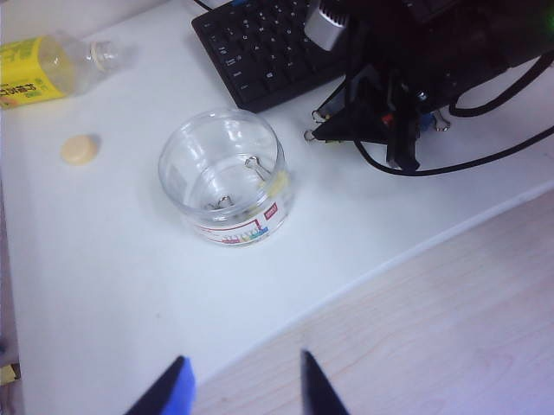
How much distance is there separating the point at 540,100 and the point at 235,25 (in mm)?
312

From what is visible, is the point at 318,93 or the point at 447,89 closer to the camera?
the point at 447,89

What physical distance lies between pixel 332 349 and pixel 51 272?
26.4cm

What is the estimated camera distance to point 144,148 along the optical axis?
16.24 inches

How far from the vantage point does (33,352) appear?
1.075 feet

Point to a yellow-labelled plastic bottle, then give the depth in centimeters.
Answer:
(48, 64), 42.5 centimeters

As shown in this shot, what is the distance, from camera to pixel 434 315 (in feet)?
1.14

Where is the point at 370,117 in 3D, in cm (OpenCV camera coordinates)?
(6.6, -7.1, 30.5)

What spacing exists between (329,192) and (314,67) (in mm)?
136

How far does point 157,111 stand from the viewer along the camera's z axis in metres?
0.43

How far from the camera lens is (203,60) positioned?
46.0cm

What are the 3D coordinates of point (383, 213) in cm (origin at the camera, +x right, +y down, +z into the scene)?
(8.4, 0.4, 33.6)

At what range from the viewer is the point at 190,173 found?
364mm

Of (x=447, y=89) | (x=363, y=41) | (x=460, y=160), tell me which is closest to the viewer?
(x=447, y=89)

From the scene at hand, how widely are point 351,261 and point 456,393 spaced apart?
13.4 cm

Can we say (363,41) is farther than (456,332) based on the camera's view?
No

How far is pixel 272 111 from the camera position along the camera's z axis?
407 mm

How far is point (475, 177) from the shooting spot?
1.104 ft
